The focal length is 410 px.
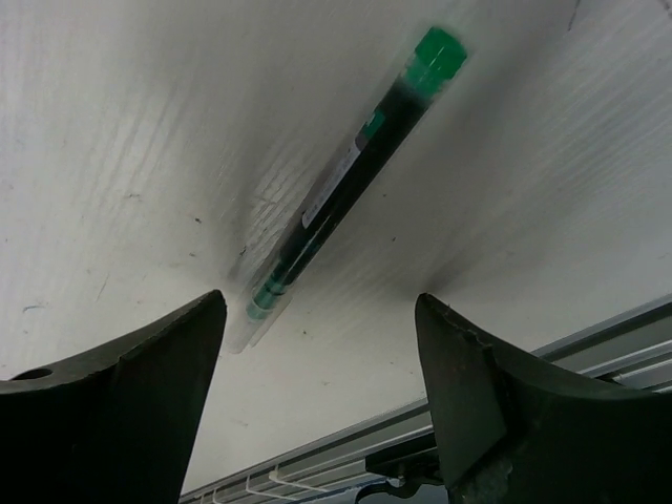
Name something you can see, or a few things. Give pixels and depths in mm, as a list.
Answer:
- green pen (347, 180): 107 mm

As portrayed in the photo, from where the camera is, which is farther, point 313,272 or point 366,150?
point 313,272

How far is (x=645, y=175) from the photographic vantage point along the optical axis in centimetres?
10.9

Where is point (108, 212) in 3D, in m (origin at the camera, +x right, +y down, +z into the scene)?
(-0.072, -0.014, 0.129)

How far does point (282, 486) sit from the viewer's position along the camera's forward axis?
0.425 metres

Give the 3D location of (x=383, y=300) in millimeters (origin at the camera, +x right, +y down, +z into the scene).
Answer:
(18, 16, 158)

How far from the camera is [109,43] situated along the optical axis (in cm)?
9.0

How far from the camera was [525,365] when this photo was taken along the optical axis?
8.6cm

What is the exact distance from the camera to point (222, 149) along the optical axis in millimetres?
109

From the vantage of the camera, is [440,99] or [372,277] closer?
[440,99]

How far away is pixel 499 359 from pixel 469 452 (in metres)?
0.022

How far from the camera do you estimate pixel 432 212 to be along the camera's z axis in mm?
123

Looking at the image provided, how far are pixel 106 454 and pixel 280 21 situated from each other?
91mm

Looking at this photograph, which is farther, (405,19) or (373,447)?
(373,447)

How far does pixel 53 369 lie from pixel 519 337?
0.164m

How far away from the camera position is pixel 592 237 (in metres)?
0.127

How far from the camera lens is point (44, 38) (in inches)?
3.52
